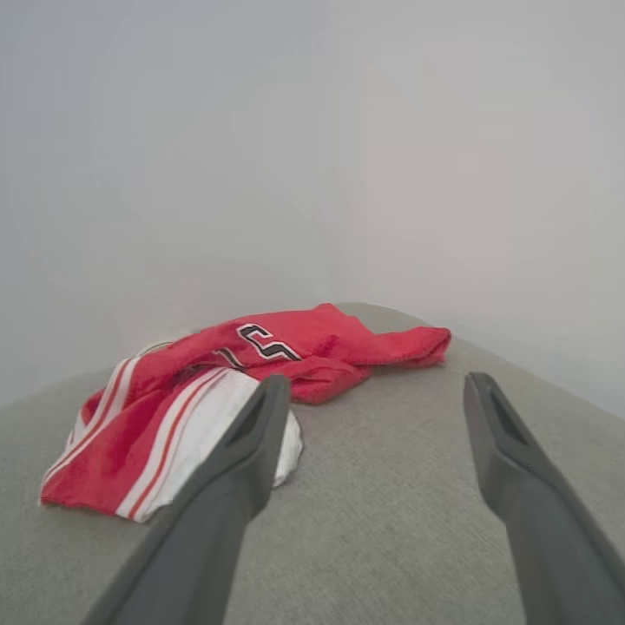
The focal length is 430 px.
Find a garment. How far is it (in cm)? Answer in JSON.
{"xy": [153, 422], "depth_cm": 32.8}
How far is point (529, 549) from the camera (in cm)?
7.2
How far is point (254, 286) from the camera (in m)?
1.05
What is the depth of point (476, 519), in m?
0.27
